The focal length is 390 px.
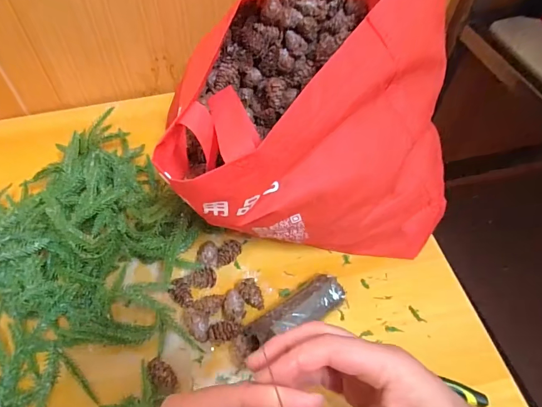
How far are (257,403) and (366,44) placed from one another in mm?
279

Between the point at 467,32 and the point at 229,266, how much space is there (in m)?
0.562

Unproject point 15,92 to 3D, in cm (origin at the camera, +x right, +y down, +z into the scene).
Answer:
(-39.3, -17.0, 57.1)

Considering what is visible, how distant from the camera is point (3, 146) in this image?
548 mm

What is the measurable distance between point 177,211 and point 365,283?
0.222 meters

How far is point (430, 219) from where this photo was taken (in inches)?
18.25

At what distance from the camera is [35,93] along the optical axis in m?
0.582

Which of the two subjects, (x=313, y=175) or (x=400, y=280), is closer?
(x=313, y=175)

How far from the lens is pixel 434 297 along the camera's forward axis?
17.25 inches

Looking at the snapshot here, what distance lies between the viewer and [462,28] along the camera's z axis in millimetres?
699

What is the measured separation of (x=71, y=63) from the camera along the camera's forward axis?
1.854ft

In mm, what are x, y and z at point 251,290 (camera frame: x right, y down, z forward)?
(-22, 93, 411)

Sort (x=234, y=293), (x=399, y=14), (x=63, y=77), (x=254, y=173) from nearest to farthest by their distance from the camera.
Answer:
(x=254, y=173) → (x=399, y=14) → (x=234, y=293) → (x=63, y=77)

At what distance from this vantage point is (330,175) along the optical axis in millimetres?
368

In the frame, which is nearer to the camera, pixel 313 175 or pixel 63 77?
pixel 313 175

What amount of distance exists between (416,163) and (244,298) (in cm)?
22.7

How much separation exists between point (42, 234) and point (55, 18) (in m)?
0.304

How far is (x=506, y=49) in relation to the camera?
0.651 metres

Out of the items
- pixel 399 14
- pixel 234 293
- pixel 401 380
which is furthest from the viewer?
pixel 234 293

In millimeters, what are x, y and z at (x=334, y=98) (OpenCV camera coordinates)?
(48, -82, 319)

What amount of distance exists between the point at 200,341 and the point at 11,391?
18.8cm

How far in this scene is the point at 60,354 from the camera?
361mm

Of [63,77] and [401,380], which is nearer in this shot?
[401,380]
